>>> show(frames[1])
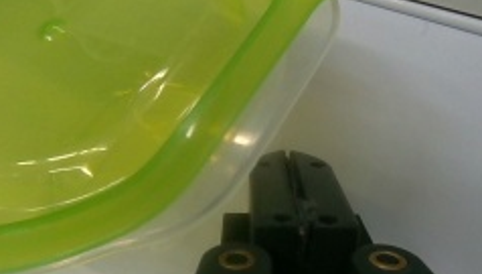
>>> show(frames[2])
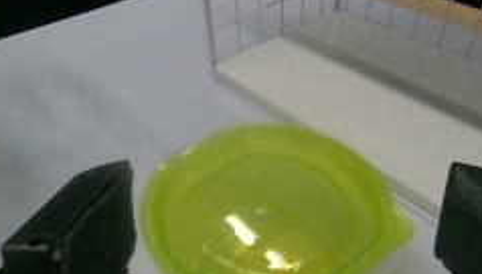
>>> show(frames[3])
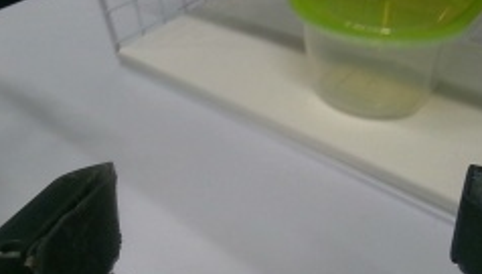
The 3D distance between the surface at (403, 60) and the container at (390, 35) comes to 2.1cm.
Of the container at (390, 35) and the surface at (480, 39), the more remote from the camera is the surface at (480, 39).
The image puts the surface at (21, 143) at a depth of 30.1cm.
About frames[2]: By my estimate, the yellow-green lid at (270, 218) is 18.9cm from the camera.
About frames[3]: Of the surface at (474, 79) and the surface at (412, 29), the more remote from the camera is the surface at (474, 79).
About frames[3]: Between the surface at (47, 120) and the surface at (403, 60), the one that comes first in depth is the surface at (403, 60).
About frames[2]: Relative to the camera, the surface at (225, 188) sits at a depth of 20.3cm.
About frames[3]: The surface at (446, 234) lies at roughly 21.6cm from the camera.
